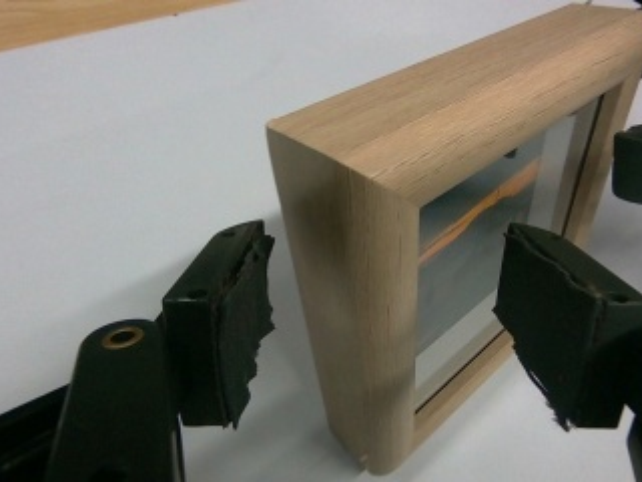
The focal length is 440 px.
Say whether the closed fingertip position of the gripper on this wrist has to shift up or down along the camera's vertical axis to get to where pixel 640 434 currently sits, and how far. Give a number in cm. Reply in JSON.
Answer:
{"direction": "down", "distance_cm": 2.3}

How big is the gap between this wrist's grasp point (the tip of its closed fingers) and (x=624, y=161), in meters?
0.077

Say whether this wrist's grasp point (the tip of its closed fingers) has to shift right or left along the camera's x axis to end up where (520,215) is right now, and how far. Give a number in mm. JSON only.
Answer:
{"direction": "right", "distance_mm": 45}

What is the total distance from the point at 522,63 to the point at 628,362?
63 mm

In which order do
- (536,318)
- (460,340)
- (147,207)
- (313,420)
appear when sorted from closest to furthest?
(536,318), (460,340), (313,420), (147,207)

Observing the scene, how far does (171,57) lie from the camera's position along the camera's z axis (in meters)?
0.271

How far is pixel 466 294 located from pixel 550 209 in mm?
47

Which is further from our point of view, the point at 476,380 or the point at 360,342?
the point at 476,380

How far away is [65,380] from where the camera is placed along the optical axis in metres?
0.163

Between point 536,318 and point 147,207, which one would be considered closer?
point 536,318

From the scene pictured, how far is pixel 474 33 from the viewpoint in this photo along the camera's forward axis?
1.095 feet

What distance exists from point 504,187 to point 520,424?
0.366ft

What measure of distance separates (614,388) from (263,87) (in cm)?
24.3

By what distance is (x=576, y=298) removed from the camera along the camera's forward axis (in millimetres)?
71

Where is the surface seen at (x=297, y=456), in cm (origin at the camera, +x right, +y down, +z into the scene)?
(-0.8, 7.8, 15.7)

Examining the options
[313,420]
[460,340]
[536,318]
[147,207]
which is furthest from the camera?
[147,207]

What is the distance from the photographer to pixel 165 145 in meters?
0.231

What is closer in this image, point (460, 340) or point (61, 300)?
point (460, 340)

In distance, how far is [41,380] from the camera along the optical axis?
162 millimetres

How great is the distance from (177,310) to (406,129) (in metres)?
0.049

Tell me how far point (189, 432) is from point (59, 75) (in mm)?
211

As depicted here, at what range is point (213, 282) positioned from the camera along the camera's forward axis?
75 millimetres

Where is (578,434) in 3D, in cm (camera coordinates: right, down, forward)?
(10.5, 7.9, 17.1)

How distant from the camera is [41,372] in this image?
164 millimetres

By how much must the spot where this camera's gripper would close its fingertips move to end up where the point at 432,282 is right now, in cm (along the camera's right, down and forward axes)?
(1.5, 0.4, 0.6)

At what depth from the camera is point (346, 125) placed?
0.256 ft

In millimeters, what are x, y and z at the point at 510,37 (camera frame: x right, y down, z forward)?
(47, -51, 105)
